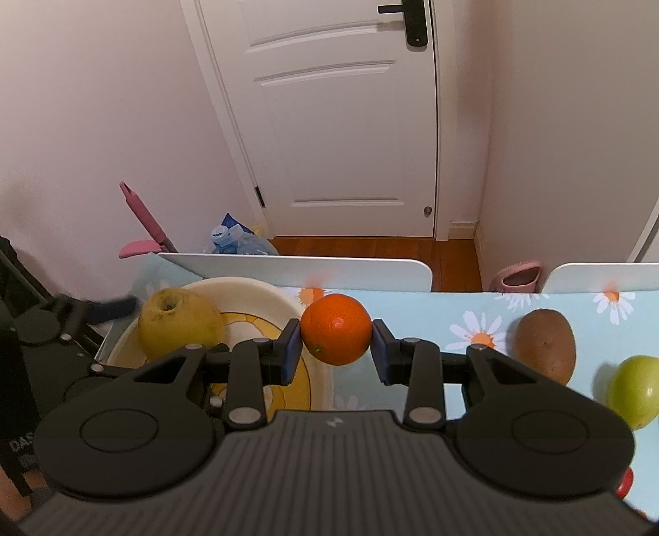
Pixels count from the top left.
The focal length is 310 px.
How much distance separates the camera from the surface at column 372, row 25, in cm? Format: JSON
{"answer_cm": 74.1}

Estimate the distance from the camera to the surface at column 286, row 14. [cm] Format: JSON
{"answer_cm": 74.9}

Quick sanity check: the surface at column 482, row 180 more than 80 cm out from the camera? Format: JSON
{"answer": true}

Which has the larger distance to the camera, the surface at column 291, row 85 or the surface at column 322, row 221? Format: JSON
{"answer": "surface at column 322, row 221"}

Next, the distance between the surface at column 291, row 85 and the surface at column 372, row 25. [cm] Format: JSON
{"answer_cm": 35.2}

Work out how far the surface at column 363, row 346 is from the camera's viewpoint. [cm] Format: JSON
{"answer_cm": 12.9}

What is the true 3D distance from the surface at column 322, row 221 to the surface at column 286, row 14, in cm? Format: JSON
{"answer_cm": 89.6}

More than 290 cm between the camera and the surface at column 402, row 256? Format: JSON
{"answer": false}

